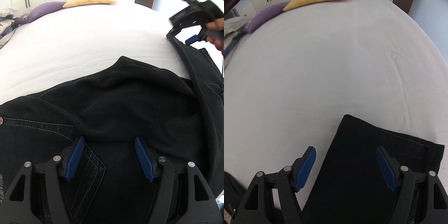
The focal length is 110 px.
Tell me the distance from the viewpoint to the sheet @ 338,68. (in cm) 17.3 centimetres
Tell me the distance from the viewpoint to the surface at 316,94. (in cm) 16.3 centimetres
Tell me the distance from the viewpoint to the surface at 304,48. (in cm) 20.4 centimetres
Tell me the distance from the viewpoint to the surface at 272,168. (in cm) 13.4 centimetres
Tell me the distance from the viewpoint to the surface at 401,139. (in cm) 12.9 centimetres
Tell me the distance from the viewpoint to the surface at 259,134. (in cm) 15.4 centimetres
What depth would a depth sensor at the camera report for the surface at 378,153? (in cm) 9.6 centimetres
